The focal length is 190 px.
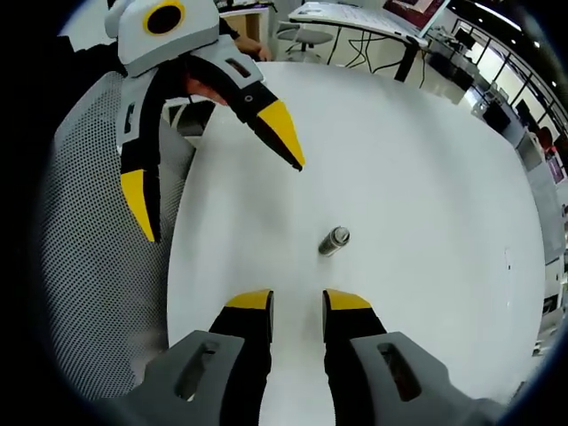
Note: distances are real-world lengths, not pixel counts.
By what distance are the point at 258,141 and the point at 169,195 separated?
0.137 m

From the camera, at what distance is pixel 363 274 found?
0.175 m

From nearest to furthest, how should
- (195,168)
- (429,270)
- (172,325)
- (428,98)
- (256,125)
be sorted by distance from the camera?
1. (256,125)
2. (172,325)
3. (429,270)
4. (195,168)
5. (428,98)

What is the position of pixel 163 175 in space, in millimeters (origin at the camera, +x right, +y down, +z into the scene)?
(-157, -43, 191)

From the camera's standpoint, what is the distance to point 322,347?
14.5cm

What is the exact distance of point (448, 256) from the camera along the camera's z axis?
18.1 cm

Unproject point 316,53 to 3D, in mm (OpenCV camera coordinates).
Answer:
(315, -1971, 1744)

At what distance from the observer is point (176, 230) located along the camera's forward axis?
18.8 centimetres

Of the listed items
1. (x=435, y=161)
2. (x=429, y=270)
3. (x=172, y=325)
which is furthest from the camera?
(x=435, y=161)

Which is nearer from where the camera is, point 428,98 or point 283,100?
point 283,100

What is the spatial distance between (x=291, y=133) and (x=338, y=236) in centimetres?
8.1

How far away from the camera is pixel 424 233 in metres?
0.194

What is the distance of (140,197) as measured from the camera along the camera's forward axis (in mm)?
94

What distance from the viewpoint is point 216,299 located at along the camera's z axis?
161 mm

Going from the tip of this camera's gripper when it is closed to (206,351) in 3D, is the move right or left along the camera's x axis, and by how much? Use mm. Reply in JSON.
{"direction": "left", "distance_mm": 37}

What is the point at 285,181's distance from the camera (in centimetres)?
21.5

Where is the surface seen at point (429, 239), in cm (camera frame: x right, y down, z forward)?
(17.5, 3.7, 19.1)

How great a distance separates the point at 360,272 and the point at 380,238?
4.6 centimetres

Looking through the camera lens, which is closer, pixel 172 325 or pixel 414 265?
pixel 172 325

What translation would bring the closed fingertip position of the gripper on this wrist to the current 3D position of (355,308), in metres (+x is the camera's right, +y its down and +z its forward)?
(0.027, -0.014, -0.046)

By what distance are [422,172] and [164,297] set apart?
0.398 m

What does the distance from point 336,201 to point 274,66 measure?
350 millimetres

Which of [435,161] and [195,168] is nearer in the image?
[195,168]

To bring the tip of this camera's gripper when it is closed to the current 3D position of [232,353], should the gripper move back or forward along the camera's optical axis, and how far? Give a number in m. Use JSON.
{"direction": "back", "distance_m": 0.075}

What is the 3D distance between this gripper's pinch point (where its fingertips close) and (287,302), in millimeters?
47

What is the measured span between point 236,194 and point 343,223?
0.122 metres

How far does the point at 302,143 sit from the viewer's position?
0.238m
